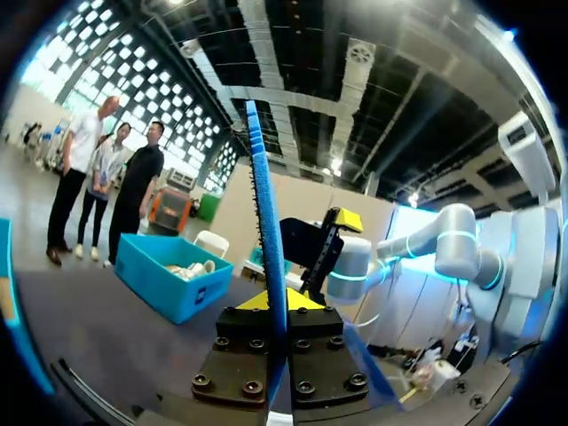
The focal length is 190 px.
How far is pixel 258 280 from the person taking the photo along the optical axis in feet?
5.98

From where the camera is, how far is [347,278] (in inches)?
15.85

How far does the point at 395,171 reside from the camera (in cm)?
621.0

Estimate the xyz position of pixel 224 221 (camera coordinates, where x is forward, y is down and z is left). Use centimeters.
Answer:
(272.3, 6.1, 85.9)

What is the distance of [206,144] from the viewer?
7.00 metres

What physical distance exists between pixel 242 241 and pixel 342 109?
473.4 centimetres

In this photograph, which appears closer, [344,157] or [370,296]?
[370,296]

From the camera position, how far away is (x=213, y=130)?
23.226 feet

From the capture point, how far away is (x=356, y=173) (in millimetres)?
7187

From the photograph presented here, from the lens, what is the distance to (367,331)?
5.999 feet

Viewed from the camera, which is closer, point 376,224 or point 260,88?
point 376,224

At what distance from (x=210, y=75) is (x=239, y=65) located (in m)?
1.24

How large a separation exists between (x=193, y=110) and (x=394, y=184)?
865.7 cm

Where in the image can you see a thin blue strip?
[264, 223]

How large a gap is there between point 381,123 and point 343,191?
441.0 cm

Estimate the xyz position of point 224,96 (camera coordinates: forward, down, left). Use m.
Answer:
(5.682, -4.498, 2.165)

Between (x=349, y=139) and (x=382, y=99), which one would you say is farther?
(x=349, y=139)

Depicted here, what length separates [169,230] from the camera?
3.25 meters
